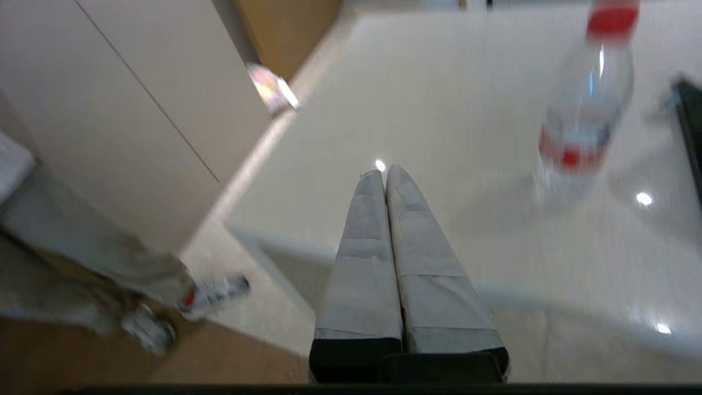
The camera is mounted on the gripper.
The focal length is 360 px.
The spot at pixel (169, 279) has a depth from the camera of 50.4 in.
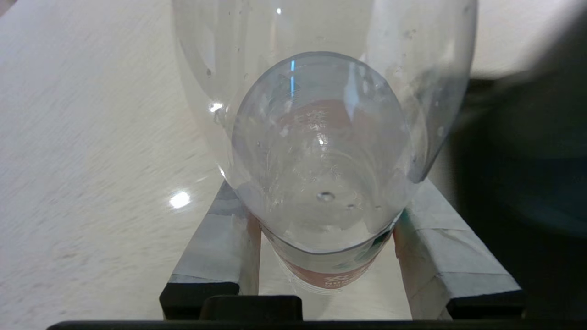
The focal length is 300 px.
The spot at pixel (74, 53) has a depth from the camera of 15.0 in.
